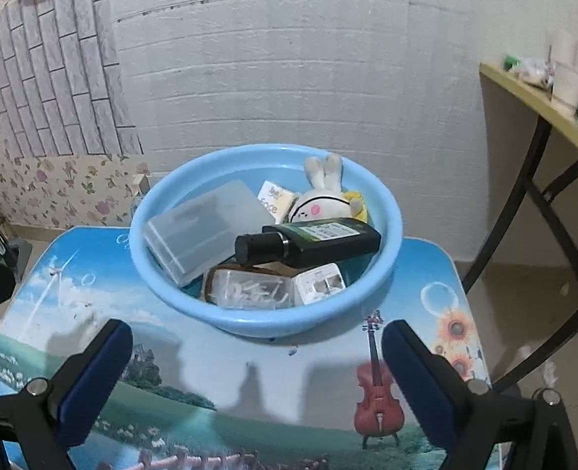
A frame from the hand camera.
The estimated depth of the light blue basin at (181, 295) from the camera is 201 millimeters.
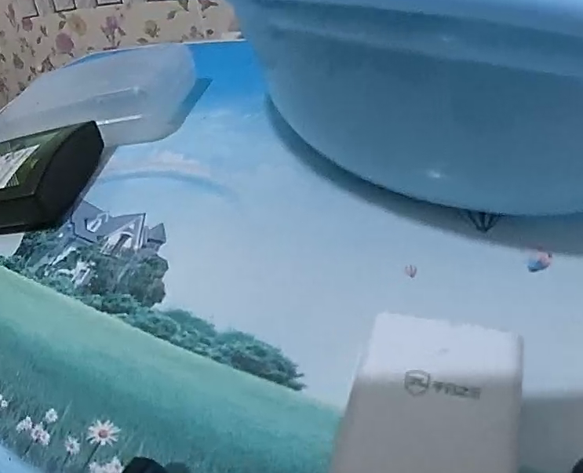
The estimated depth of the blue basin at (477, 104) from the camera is 114 millimeters.
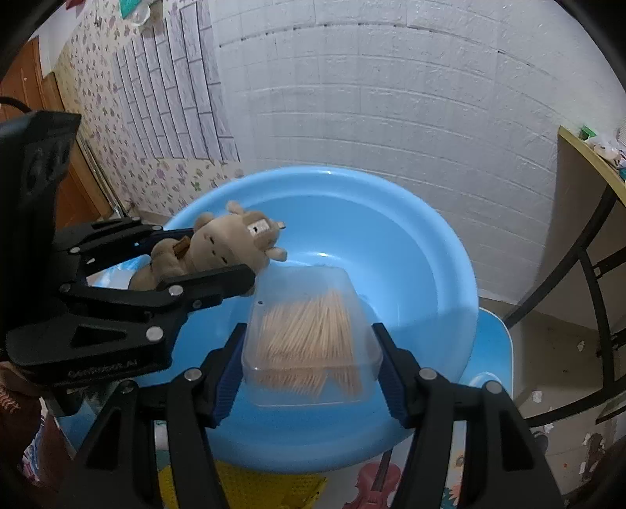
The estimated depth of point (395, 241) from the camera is 206 millimeters.
